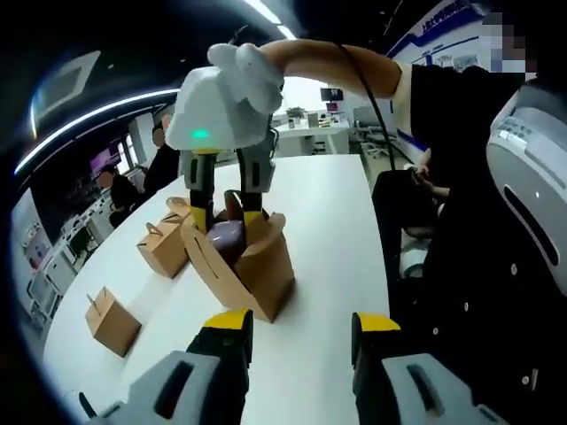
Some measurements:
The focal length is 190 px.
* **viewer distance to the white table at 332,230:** 40 cm.
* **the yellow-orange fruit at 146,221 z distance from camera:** Not in view.
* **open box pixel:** 252,270
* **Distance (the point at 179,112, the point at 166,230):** 35 cm.
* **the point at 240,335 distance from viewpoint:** 8 cm.
